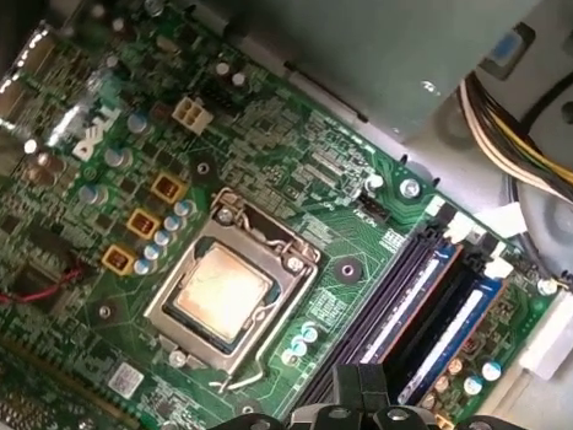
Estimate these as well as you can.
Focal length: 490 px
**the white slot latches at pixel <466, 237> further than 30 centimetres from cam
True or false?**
false

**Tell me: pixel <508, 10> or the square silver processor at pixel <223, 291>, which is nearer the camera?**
Pixel <508, 10> is nearer the lens.

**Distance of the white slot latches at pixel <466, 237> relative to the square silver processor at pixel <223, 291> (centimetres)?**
Roughly 10.1 centimetres.

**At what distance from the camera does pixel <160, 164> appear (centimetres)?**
Its depth is about 21.2 centimetres.

